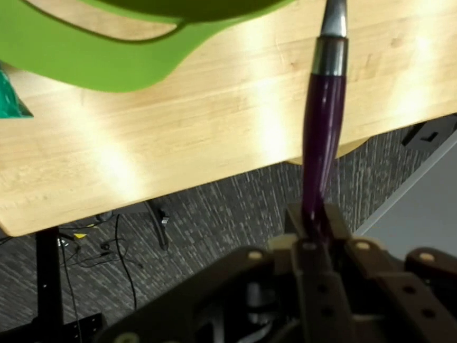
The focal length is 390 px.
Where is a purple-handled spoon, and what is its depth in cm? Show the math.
Position in the image: (326, 95)
Endpoints: (304, 114), (342, 119)
Size in the image = √((342 - 304)² + (119 - 114)²) = 38 px
Real size ≈ 1.5 cm
Depth = focal length × real size / size in the image = 390 × 1.5 / 38 = 15.4 cm
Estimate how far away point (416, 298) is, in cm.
9.5
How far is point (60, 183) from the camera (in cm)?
30.7
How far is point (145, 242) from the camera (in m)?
1.933
